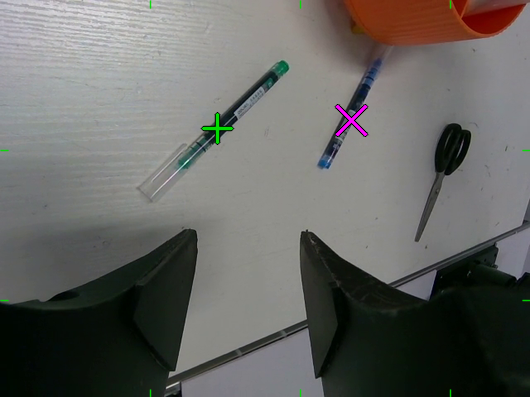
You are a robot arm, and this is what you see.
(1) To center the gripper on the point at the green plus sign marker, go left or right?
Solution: left
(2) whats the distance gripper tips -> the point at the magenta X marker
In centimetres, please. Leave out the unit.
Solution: 19.4
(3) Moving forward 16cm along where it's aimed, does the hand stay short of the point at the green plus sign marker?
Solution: no
